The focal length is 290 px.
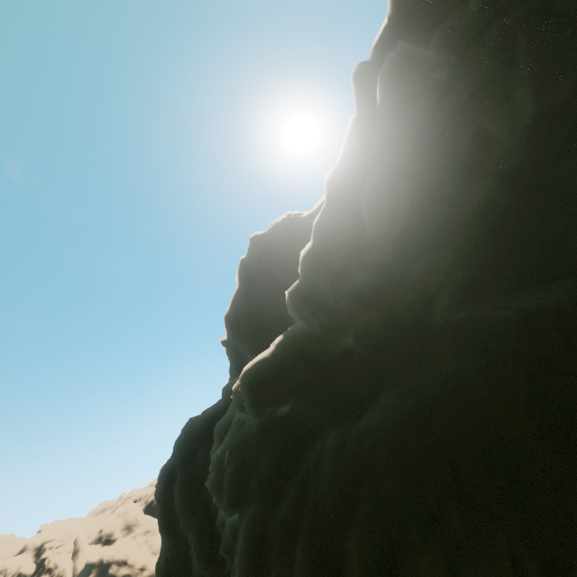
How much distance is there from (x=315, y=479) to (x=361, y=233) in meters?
7.04

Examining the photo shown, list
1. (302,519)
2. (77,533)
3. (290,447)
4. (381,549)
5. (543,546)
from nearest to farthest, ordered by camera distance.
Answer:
(543,546), (381,549), (302,519), (290,447), (77,533)

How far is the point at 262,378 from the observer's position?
396 inches

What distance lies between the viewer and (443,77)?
498 centimetres

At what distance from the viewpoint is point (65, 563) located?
63.9 metres

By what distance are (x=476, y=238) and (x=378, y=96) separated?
326cm

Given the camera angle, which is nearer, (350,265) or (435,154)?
(435,154)

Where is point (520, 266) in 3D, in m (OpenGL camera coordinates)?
(3.84, 0.37, -4.78)

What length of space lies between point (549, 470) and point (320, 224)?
7295mm

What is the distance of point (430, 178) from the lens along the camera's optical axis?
5383 millimetres

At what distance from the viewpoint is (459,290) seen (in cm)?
605

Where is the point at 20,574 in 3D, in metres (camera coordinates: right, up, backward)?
(-56.59, -60.40, -60.88)

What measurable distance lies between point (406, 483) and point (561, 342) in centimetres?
406

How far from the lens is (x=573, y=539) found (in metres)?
4.07

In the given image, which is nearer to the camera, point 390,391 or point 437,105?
point 437,105

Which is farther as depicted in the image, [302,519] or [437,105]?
[302,519]

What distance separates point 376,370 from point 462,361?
336cm

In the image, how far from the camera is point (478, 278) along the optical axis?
220 inches

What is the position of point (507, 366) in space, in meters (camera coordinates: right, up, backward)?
(4.14, -1.48, -5.46)

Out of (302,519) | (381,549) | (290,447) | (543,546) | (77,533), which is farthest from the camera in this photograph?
(77,533)

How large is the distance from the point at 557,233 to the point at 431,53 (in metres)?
3.90

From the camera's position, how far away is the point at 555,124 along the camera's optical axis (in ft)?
14.5

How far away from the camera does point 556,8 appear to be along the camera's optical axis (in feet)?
12.7
